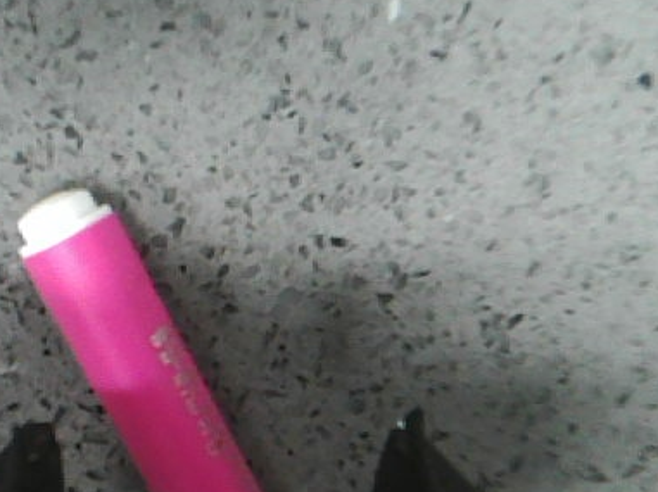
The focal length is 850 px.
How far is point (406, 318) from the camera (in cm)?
14.3
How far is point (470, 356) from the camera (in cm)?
14.5
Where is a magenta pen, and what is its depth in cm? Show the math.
Pixel: (88, 271)
Edge pixels: (145, 477), (228, 433)
Span in pixels = √((228 − 145)² + (477 − 433)²) = 94 px
Actual span ≈ 1.4 cm
Depth = focal length × actual span / span in pixels = 850 × 1.4 / 94 = 12.7 cm
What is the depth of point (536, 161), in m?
0.144
